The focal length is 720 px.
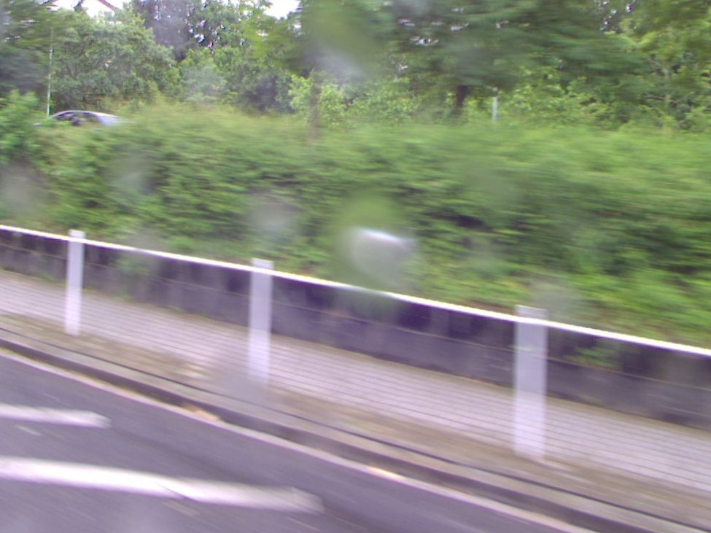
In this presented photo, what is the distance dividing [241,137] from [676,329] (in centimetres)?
528

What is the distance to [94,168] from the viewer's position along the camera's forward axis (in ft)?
30.8

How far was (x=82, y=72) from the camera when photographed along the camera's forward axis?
151 ft

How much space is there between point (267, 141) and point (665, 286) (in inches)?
187

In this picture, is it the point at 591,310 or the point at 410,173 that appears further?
the point at 410,173

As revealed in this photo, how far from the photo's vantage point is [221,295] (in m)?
7.99

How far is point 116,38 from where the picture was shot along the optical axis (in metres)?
46.7

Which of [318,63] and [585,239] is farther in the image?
[318,63]

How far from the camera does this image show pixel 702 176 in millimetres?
7442

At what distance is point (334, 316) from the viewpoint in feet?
24.3

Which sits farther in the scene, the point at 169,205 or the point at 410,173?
the point at 169,205

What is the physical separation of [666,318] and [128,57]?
152ft

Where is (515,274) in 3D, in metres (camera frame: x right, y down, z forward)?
(1.58, 0.07, 7.36)

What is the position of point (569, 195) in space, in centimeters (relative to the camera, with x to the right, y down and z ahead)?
(205, -67, 708)

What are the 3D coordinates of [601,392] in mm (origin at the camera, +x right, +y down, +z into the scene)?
(2118, 1040, 6495)

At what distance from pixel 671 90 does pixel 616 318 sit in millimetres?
5825

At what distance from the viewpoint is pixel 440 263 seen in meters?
7.54

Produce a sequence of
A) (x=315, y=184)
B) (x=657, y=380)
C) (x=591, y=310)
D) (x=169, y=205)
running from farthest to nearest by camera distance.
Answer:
(x=169, y=205) → (x=315, y=184) → (x=591, y=310) → (x=657, y=380)

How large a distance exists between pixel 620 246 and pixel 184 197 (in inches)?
193

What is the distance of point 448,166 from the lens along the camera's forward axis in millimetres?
7947

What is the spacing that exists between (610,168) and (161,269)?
509 centimetres

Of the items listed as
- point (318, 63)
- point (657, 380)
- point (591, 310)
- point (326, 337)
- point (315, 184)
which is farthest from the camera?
point (318, 63)

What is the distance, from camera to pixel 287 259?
8022 mm
